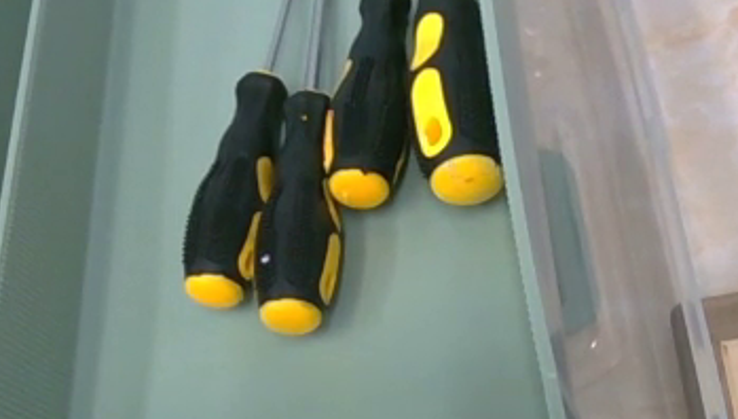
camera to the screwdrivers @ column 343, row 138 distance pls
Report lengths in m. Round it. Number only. 0.28
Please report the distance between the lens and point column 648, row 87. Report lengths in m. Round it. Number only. 0.50
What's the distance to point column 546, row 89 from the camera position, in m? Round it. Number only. 0.54
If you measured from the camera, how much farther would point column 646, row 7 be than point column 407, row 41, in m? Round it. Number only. 0.24
